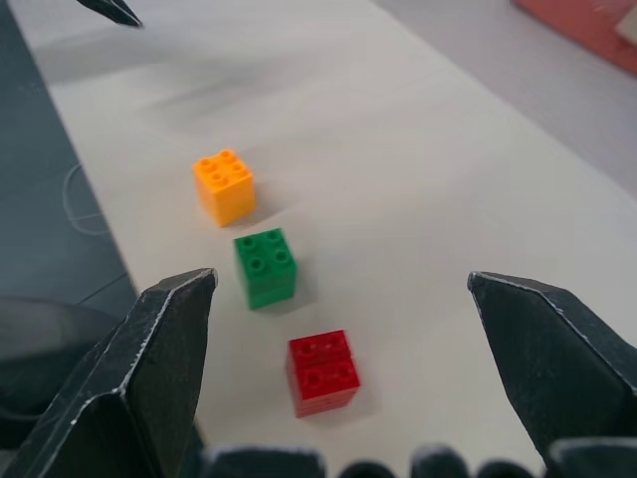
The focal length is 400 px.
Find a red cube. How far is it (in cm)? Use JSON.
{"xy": [322, 370], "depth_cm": 19.7}
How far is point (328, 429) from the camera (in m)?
0.207
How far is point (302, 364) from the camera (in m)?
0.198
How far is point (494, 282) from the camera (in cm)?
9.2
